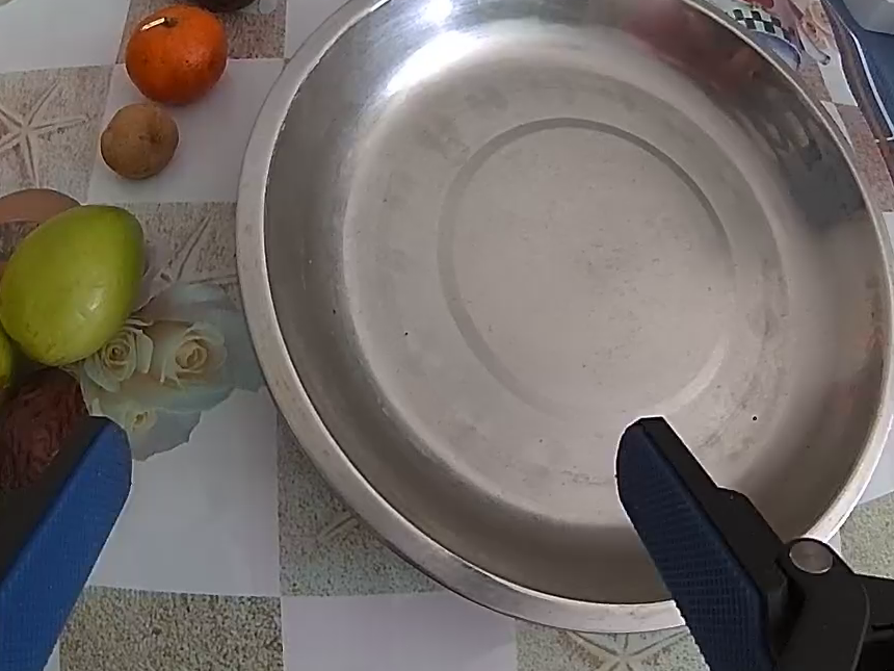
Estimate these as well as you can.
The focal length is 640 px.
[request] Not the length, the width: how wide is the small round tan-brown fruit at (x=138, y=140) in mm? A rough figure will do.
[reply] 25 mm
[request] Depth to the steel bowl at (x=536, y=202), please. Measure in mm. A rough figure will do.
[reply] 214 mm
